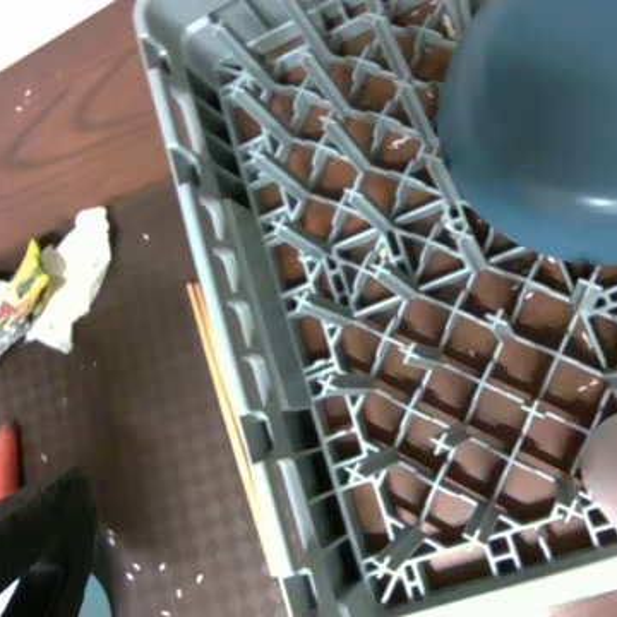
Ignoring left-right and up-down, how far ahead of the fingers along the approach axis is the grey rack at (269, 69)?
42.7 centimetres
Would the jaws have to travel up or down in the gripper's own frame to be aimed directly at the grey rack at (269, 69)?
up
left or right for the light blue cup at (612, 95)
right
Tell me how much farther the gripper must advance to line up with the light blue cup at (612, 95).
24.9 centimetres
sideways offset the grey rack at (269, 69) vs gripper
10.5 centimetres to the left
